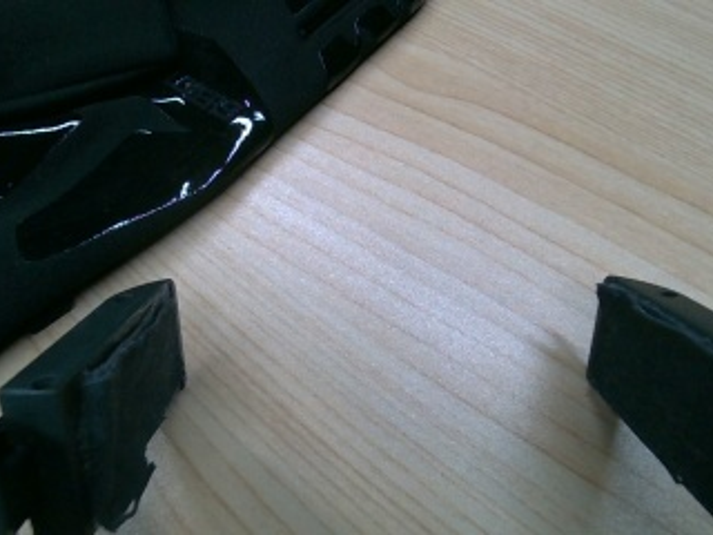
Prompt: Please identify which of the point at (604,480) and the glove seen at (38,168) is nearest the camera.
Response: The point at (604,480)

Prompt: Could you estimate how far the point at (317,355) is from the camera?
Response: 110 millimetres

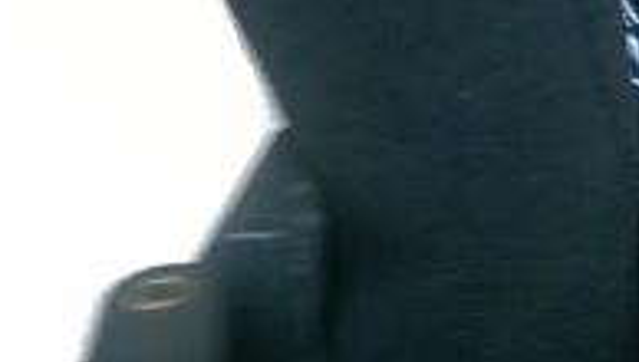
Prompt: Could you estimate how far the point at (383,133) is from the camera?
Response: 109 millimetres

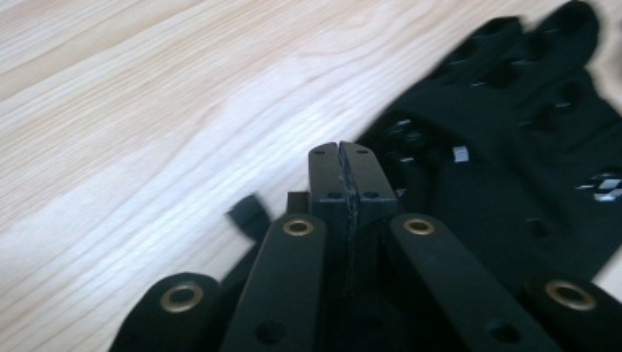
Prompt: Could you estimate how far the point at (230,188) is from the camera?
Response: 141 millimetres

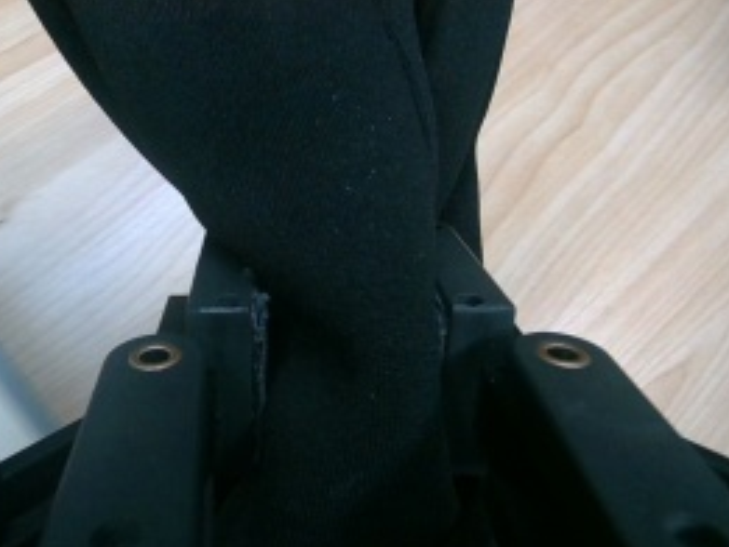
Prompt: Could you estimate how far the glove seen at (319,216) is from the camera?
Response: 83 millimetres

